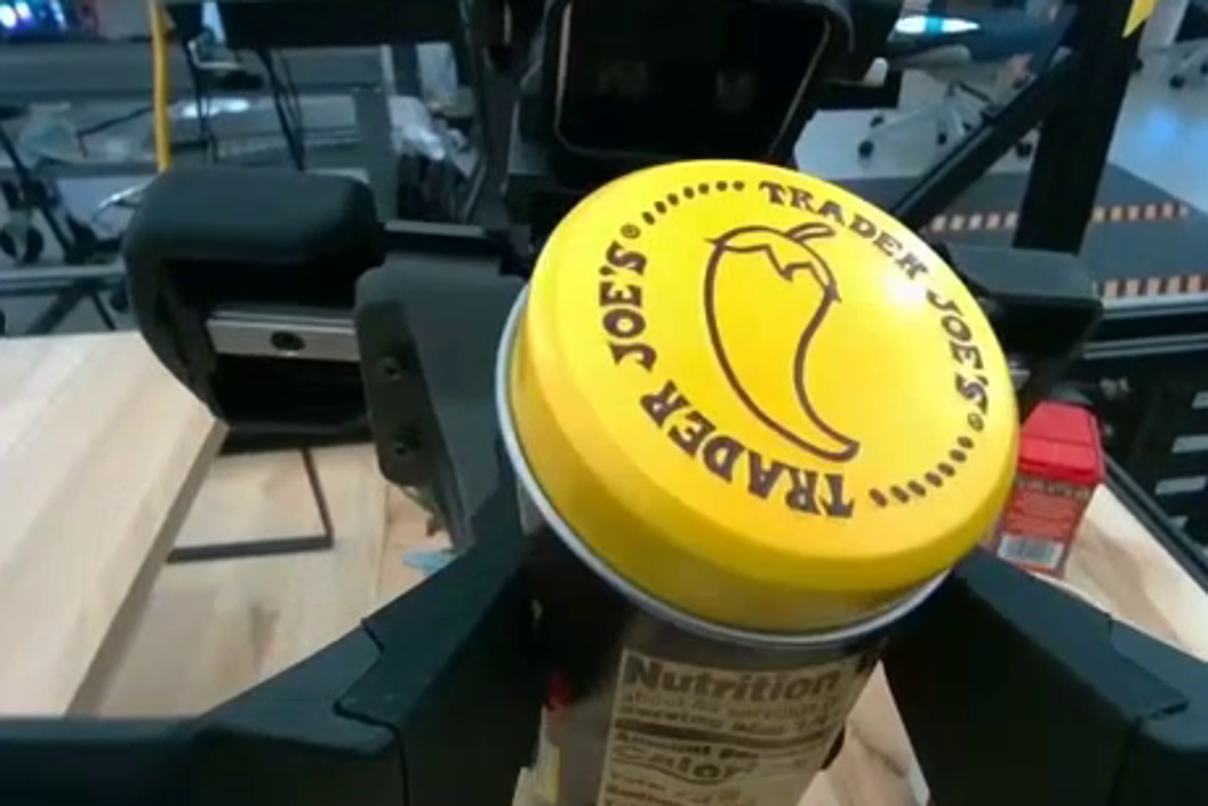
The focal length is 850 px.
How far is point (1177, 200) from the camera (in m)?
2.721
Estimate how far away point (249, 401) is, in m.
0.179
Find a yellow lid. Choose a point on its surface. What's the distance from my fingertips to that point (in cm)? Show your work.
Where the fingertips would meet: pixel (718, 557), depth: about 11.0 cm
Yellow lid: pixel (770, 380), depth: about 7.1 cm
Ahead = object depth - fingertip depth = 7.1 - 11.0 = -3.9 cm
Right of the fingertips: about 0.1 cm
Down from the fingertips: about -2.1 cm
Distance = sqrt(ahead^2 + right^2 + down^2) = sqrt((-3.9)^2 + 0.1^2 + (-2.1)^2) = 4.4 cm
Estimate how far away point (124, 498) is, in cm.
30.7
